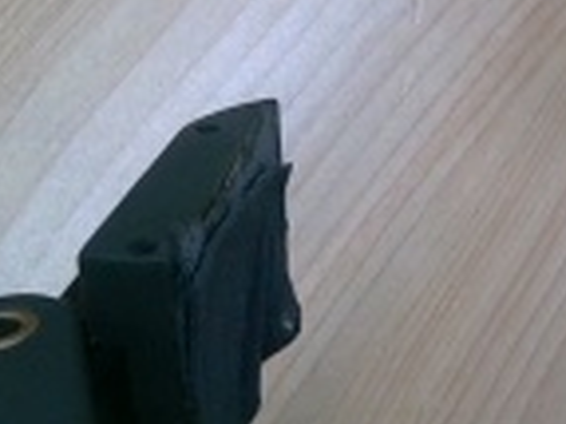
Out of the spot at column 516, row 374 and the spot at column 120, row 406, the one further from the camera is the spot at column 516, row 374.
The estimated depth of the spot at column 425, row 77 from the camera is 195mm.
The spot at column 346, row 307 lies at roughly 176mm from the camera.
